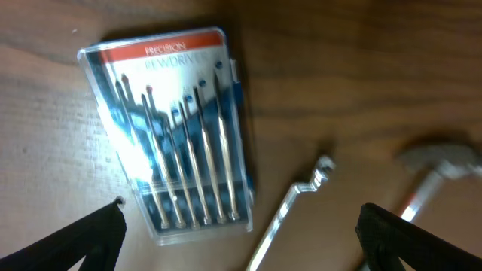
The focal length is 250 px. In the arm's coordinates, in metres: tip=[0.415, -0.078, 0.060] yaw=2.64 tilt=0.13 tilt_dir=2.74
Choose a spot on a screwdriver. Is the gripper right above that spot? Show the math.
Screwdriver: at (161, 160)
Where the gripper would land: (225, 146)
Offset right in the image ≈ -0.042 m
Offset up in the image ≈ -0.009 m
Image right, in the arm's axes = (cos(yaw), sin(yaw)) = (cos(2.64), sin(2.64)) = (-0.877, 0.481)
Image up, in the arm's axes = (-sin(yaw), cos(yaw)) = (-0.481, -0.877)
Move = offset right * image right + offset up * image up = -0.042 * (-0.877, 0.481) + (-0.009) * (-0.481, -0.877) = (0.041, -0.012) m
New position = tip + move = (0.415, -0.078) + (0.041, -0.012) = (0.456, -0.090) m
Distance to move = sqrt(0.041^2 + (-0.012)^2) = 0.043 m
Lined up (within 0.02 m)? 0.043 >= 0.02, so no
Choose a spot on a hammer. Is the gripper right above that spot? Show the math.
Hammer: at (453, 159)
Where the gripper would land: (225, 146)
Offset right in the image ≈ 0.155 m
Offset up in the image ≈ -0.013 m
Image right, in the arm's axes = (cos(yaw), sin(yaw)) = (cos(2.64), sin(2.64)) = (-0.877, 0.481)
Image up, in the arm's axes = (-sin(yaw), cos(yaw)) = (-0.481, -0.877)
Move = offset right * image right + offset up * image up = 0.155 * (-0.877, 0.481) + (-0.013) * (-0.481, -0.877) = (-0.130, 0.086) m
New position = tip + move = (0.415, -0.078) + (-0.130, 0.086) = (0.285, 0.008) m
Distance to move = sqrt((-0.130)^2 + 0.086^2) = 0.156 m
Lined up (within 0.02 m)? 0.156 >= 0.02, so no
